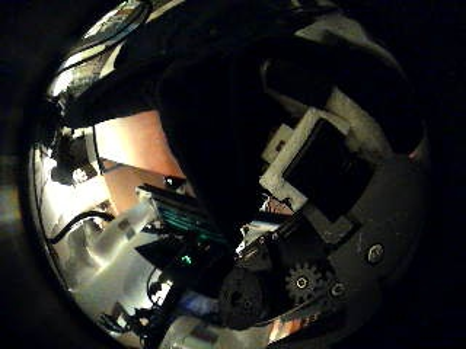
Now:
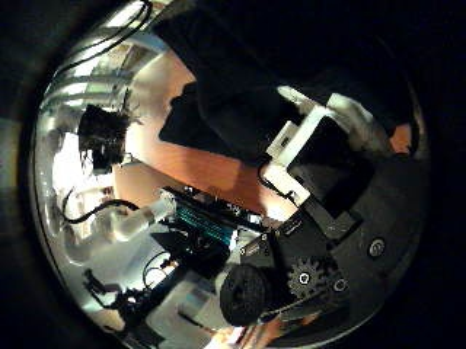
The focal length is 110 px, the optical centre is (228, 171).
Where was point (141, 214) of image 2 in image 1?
[117, 227]
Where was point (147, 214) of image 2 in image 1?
[123, 226]
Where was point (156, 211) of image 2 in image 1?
[133, 220]
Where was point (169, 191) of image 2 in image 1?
[147, 189]
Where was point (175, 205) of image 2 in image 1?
[156, 207]
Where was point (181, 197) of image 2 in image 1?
[160, 194]
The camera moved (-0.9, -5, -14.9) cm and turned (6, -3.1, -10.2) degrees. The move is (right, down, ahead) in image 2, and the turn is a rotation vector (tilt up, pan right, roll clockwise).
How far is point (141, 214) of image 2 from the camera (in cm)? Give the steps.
Match in image 1: (117, 227)
Lens distortion: too large to triangulate
Depth: about 38.9 cm
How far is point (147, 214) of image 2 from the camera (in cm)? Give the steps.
Match in image 1: (123, 226)
Lens distortion: too large to triangulate
Depth: about 40.7 cm
